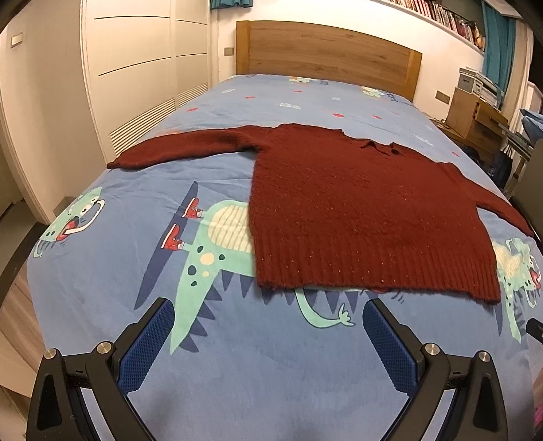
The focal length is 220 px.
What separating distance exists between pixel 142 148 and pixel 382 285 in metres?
0.492

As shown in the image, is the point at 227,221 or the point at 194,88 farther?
the point at 194,88

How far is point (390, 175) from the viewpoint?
353 millimetres

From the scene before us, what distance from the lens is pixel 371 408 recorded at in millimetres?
120

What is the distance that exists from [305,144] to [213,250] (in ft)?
0.907

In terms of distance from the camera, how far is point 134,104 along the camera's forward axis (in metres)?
0.727

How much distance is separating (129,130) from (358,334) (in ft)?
3.275

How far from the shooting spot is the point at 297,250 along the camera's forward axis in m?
0.229

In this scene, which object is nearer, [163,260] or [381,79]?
[163,260]

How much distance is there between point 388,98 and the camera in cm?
116.6

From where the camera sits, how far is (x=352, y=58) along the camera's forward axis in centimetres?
124.2

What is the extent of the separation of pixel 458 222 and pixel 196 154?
0.477 metres

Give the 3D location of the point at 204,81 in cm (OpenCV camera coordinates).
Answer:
(-47.0, -100.2, 133.9)

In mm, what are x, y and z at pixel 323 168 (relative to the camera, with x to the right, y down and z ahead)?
(82, -82, 342)

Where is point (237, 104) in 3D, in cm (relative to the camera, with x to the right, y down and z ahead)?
(-10.4, -36.6, 63.7)

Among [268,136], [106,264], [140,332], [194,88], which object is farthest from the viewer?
[194,88]

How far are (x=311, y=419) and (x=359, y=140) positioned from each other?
0.495 metres

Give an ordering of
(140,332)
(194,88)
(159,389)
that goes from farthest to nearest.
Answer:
(194,88), (159,389), (140,332)

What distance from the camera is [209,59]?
4.330 ft

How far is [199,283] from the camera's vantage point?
20.1 centimetres

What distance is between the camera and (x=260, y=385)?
0.138m

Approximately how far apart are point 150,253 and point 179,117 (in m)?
0.481
